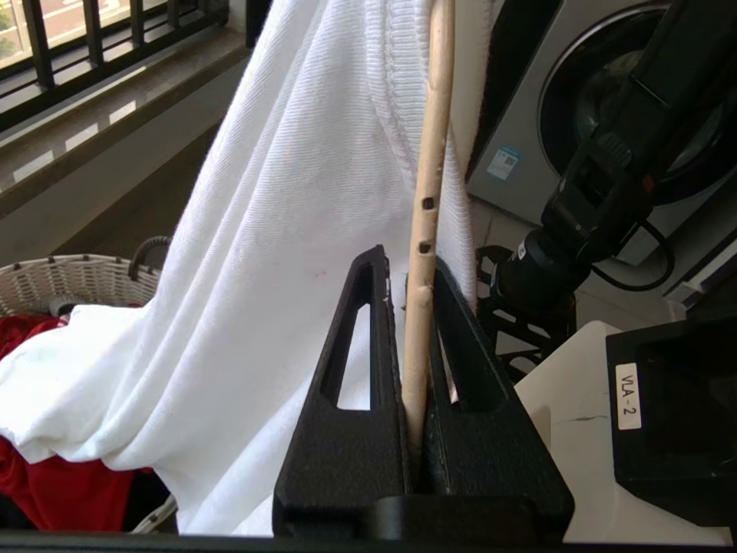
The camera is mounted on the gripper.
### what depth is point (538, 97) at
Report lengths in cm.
136.9 centimeters.

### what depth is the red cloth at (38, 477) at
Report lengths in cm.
45.1 centimeters.

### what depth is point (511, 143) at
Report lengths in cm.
148.8 centimeters.

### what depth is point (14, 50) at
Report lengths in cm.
83.1 centimeters.

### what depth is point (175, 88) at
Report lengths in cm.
108.9 centimeters.

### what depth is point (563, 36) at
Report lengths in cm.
126.7 centimeters.

